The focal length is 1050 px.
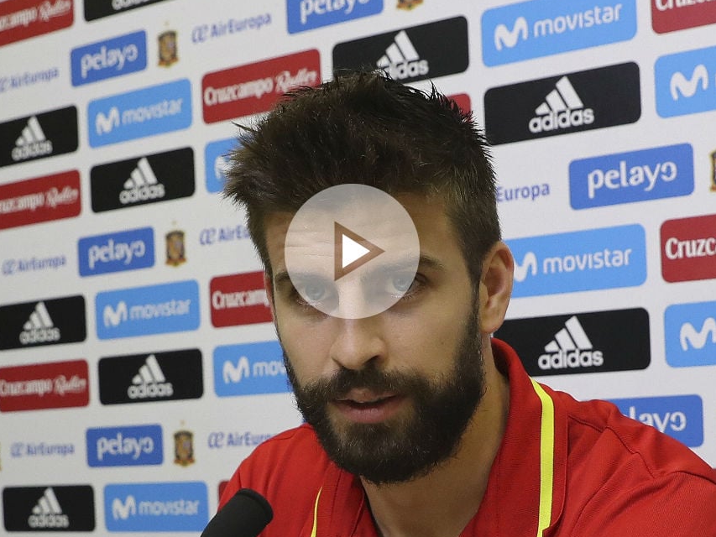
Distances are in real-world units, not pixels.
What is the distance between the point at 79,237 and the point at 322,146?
1.47 meters

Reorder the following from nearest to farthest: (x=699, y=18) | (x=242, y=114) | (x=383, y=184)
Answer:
(x=383, y=184) → (x=699, y=18) → (x=242, y=114)

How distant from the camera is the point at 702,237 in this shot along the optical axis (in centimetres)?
167

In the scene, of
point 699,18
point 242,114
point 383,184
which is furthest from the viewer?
point 242,114

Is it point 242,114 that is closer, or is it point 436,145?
point 436,145

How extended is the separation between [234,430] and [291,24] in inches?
33.2

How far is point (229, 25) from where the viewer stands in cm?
223

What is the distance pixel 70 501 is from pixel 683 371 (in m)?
1.45

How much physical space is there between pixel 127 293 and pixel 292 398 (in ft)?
1.66

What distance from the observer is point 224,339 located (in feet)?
7.19

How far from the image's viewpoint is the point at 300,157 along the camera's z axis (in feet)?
3.61

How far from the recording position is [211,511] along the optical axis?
7.26ft

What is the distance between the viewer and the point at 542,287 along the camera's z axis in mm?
1818

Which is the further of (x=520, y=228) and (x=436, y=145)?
(x=520, y=228)

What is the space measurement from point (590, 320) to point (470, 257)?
2.26 ft

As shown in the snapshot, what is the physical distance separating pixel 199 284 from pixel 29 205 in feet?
1.88

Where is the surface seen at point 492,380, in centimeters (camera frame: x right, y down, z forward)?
(16, 13, 122)

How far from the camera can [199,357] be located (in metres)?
2.23

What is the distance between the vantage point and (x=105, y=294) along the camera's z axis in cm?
238

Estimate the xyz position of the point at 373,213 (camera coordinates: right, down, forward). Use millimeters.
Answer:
(16, -57, 1086)

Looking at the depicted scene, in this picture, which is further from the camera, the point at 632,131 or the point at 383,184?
the point at 632,131

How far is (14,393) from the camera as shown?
2540 millimetres

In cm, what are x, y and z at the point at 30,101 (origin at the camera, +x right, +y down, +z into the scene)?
(-79, -41, 254)
